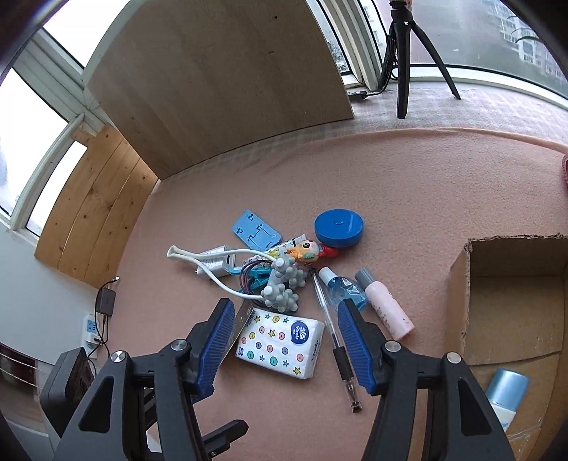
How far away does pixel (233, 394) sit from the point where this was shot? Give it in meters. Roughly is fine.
0.20
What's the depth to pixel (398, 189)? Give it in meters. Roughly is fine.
0.22
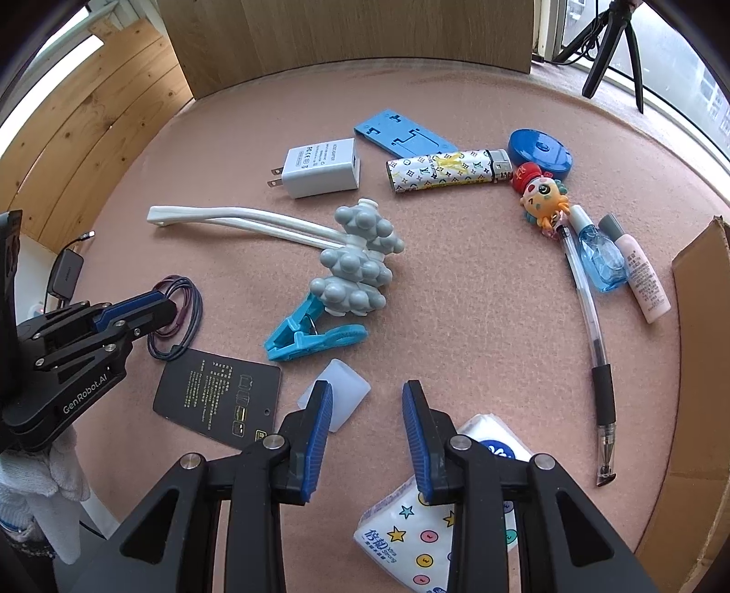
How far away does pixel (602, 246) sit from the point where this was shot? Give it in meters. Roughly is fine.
0.11
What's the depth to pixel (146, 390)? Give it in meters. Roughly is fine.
0.15
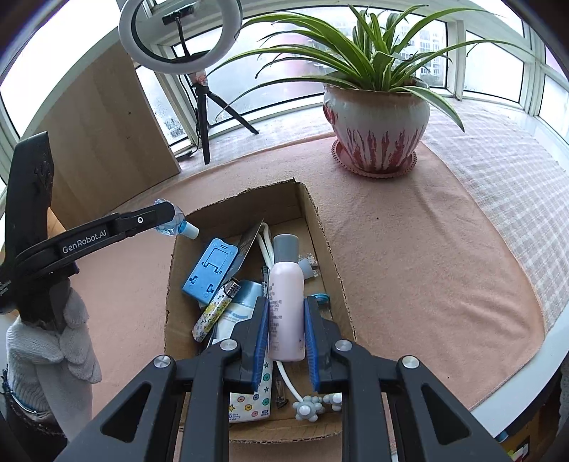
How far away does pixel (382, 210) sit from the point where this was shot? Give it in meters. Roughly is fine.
0.28
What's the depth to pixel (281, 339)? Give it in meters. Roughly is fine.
0.11
